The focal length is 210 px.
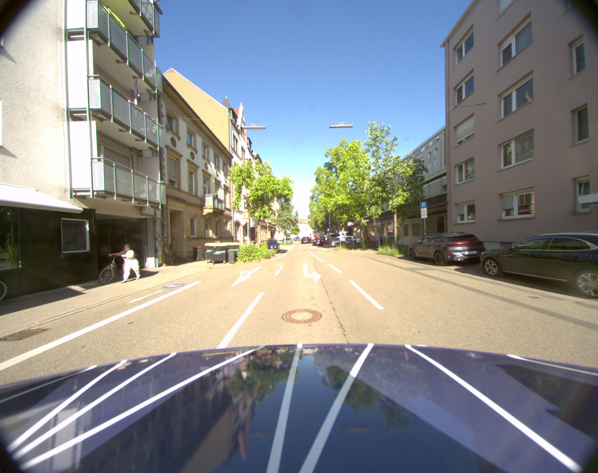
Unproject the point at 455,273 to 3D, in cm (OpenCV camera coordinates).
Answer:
(678, 149, 915)

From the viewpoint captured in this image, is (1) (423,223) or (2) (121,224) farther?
(1) (423,223)

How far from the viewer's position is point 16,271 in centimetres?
599

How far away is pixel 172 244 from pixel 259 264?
609 centimetres

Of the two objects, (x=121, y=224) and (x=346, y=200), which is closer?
(x=121, y=224)

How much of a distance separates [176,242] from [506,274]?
55.5 feet

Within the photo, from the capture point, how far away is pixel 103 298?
6551 millimetres

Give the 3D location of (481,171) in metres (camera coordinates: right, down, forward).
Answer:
(11.05, -4.13, 12.80)

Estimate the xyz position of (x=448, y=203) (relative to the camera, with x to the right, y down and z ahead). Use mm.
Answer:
(11080, -2622, 15730)

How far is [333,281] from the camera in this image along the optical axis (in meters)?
7.87

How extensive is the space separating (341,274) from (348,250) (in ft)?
47.9

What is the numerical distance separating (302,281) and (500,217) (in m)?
12.1

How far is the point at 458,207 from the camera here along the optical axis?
1503 centimetres

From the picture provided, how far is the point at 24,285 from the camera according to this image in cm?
612

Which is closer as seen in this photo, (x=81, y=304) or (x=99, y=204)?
(x=81, y=304)

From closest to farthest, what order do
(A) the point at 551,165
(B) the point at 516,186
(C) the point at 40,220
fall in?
(C) the point at 40,220 → (A) the point at 551,165 → (B) the point at 516,186

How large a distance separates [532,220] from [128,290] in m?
17.6

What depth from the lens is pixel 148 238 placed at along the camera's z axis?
37.5ft

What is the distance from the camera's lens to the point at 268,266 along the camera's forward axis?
1273 cm

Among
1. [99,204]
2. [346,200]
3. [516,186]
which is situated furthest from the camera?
[346,200]

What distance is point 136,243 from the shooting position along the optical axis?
11405 mm

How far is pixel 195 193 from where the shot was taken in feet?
53.5

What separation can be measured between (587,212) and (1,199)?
18793mm
